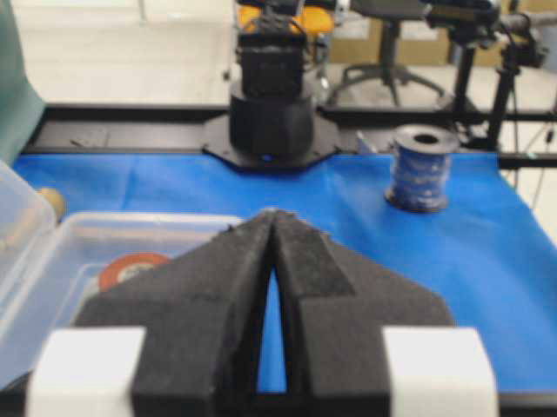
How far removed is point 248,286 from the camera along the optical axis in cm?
11.4

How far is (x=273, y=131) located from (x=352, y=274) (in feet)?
2.22

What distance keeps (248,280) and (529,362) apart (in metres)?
0.46

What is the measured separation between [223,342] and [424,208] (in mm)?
649

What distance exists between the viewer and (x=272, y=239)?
152mm

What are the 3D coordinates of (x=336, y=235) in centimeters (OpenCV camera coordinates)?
(8.1, 3.7, 66.1)

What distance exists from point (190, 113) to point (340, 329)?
91.4cm

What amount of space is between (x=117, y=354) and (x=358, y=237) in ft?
1.95

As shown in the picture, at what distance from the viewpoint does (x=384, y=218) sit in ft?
2.28

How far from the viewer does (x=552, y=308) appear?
55.0cm

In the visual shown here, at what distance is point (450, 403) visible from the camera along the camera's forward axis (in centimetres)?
7.3

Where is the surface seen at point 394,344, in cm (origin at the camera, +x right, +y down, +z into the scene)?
(1.9, 2.1, 8.2)

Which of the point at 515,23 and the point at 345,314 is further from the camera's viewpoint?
the point at 515,23

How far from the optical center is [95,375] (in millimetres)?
76

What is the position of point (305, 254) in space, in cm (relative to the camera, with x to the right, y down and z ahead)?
(0.8, 1.1, 11.8)

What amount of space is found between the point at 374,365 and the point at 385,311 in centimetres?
1.2

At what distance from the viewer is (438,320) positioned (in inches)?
3.40

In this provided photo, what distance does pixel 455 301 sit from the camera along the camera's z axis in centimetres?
56.1

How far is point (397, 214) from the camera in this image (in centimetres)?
70.3

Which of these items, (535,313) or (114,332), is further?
(535,313)

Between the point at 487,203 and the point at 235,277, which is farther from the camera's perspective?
the point at 487,203

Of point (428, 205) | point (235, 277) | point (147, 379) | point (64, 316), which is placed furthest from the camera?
point (428, 205)

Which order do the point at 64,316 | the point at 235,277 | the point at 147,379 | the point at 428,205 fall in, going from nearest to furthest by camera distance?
1. the point at 147,379
2. the point at 235,277
3. the point at 64,316
4. the point at 428,205
